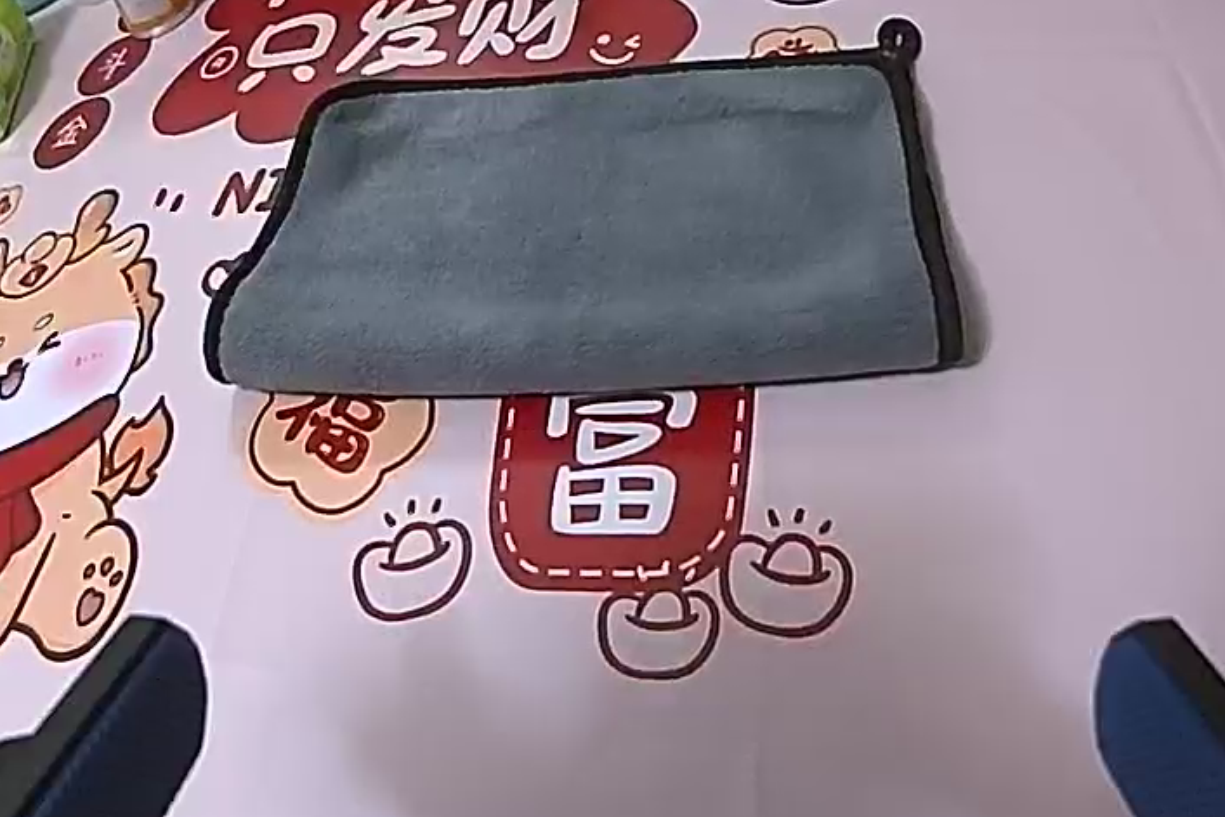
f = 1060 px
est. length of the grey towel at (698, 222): 11.9 inches.
